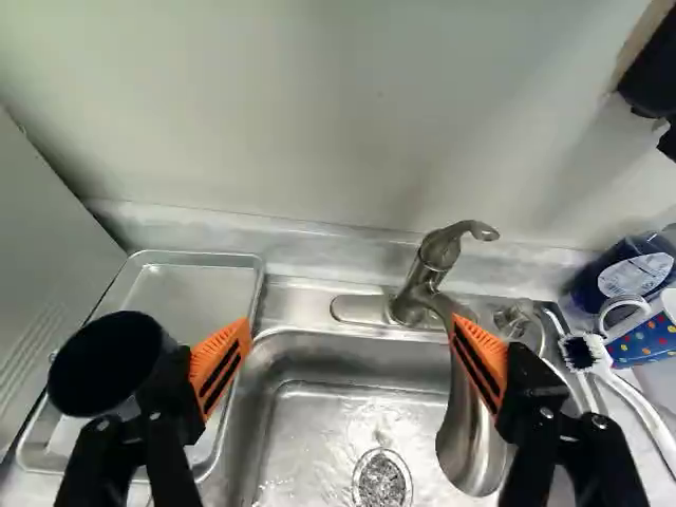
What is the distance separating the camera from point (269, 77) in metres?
0.267

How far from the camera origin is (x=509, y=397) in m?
0.114

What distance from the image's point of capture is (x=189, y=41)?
0.244 meters

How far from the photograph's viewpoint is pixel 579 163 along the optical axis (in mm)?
323

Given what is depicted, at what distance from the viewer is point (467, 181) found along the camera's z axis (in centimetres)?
35.3

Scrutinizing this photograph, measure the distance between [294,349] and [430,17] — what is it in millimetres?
479

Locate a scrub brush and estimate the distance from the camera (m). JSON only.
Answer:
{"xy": [631, 399], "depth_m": 0.378}

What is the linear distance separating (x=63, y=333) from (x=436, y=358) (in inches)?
22.17

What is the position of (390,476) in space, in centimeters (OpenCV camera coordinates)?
(8.0, 40.0, 46.9)

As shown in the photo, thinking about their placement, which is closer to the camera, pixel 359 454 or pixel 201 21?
pixel 201 21

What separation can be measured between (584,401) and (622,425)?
59mm

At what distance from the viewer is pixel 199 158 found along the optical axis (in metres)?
0.347

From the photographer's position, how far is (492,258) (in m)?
0.442

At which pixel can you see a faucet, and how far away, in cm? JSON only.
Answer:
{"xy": [428, 277], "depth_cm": 32.6}

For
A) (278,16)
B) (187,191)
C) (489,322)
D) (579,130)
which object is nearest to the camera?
(278,16)

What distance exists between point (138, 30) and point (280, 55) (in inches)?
5.46

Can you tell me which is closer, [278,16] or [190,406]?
[190,406]

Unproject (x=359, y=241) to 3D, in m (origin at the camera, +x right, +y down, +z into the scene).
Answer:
(0.021, -0.037, 0.430)

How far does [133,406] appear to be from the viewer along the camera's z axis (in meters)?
0.197
